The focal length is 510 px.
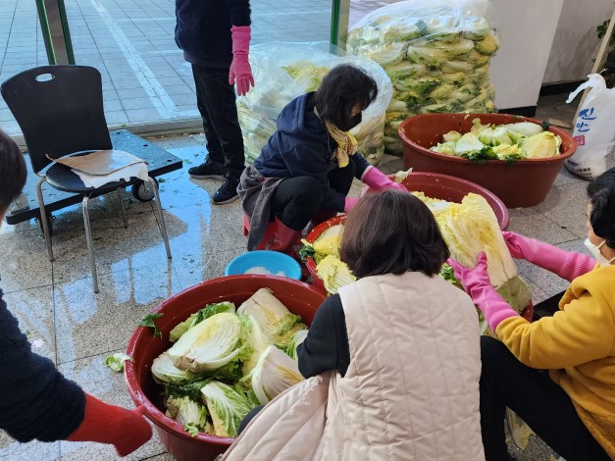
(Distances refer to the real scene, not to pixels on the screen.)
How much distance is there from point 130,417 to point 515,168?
108 inches

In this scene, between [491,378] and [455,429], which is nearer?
[455,429]

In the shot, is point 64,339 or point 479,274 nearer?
point 479,274

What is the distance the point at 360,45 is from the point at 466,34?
813mm

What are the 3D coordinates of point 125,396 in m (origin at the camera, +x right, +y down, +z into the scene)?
(-0.72, 0.65, 1.99)

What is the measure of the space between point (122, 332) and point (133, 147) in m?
1.47

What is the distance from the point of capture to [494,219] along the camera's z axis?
89.4 inches

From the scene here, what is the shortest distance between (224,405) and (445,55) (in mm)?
3172

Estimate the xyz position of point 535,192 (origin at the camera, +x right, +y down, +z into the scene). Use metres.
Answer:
(1.53, -0.25, 3.46)

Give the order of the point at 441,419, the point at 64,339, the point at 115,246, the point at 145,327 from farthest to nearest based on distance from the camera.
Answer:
the point at 115,246, the point at 64,339, the point at 145,327, the point at 441,419

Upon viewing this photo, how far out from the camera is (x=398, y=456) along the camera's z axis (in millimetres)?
1106

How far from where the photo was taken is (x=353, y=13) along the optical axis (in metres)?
4.62

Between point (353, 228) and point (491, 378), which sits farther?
point (491, 378)

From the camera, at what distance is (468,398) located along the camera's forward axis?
3.81 ft

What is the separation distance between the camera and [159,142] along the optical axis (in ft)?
13.7

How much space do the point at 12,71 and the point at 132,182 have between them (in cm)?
271

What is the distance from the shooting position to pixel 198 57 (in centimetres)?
310

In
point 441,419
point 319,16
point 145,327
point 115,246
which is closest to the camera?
point 441,419

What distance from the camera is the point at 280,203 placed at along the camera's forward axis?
2545 mm

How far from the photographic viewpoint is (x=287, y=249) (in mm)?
2721

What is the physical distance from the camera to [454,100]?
4.02 m

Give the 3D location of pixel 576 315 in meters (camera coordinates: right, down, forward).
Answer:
(0.66, 0.21, 1.26)

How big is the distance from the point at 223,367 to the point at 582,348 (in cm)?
113
